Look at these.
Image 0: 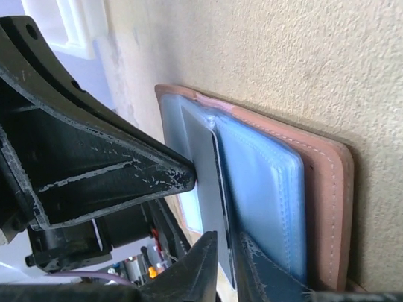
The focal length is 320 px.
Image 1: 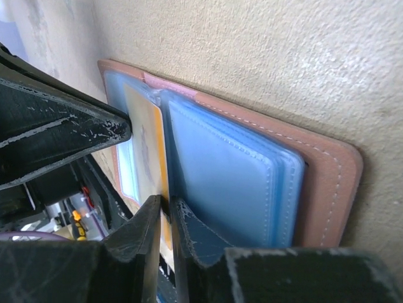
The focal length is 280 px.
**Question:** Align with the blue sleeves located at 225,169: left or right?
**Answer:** Right

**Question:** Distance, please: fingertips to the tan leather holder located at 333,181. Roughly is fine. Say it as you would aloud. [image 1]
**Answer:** Nine centimetres

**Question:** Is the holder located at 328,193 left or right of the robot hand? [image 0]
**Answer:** Right

